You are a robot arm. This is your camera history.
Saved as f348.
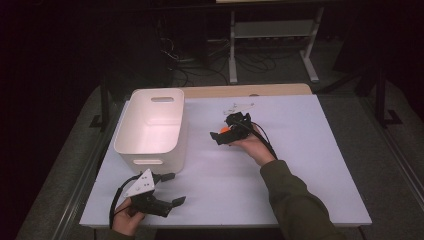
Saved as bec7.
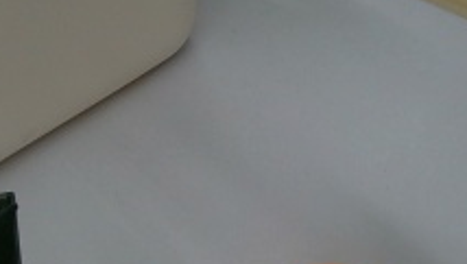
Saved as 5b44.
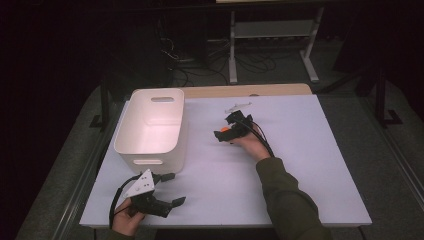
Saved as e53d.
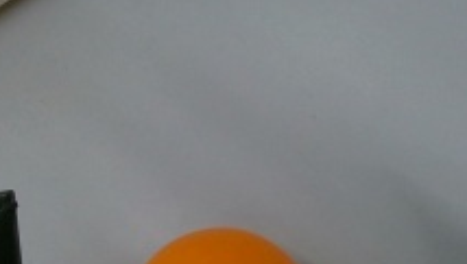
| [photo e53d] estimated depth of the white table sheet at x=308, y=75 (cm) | 16.9 |
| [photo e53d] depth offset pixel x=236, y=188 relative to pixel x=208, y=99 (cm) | -2.2 |
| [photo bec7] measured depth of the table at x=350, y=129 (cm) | 22.1 |
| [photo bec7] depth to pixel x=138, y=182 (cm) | 19.9 |
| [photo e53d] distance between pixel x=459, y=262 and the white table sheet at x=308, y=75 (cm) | 7.6 |
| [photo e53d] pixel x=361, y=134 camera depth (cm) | 15.3 |
